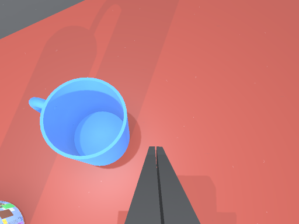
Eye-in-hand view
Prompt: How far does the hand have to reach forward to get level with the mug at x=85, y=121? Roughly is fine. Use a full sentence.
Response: The forward offset of the mug at x=85, y=121 from the gripper's fingertips along the gripper's pointing direction is 18 centimeters.

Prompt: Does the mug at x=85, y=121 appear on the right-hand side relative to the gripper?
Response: No.

